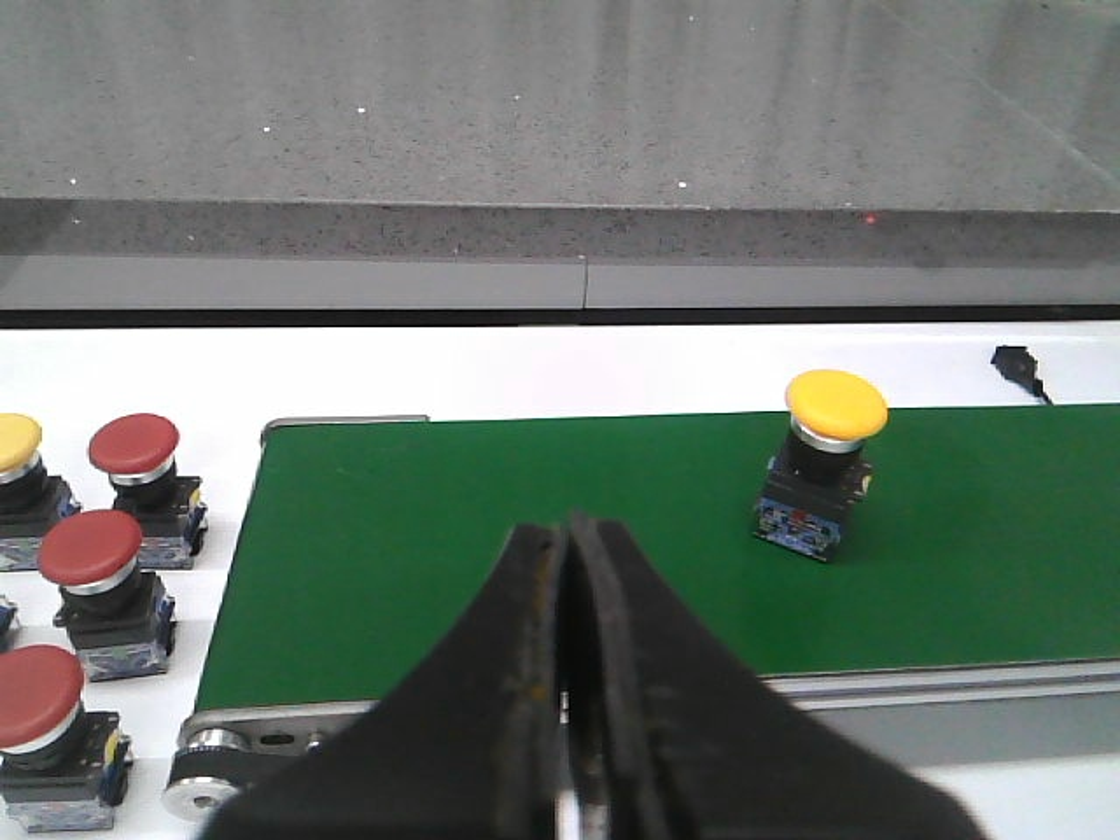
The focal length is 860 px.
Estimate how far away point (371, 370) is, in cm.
56.1
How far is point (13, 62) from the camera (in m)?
0.706
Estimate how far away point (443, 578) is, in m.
0.346
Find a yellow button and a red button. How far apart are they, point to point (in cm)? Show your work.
Yellow button: pixel (833, 403), depth ≈ 32.8 cm
Red button: pixel (41, 674), depth ≈ 29.9 cm
Offset across the image ≈ 29.8 cm
Depth offset = 32.8 − 29.9 = 2.9 cm
Distance = √(offset across the image² + depth offset²) = √(29.8² + 2.9²) = 29.9 cm
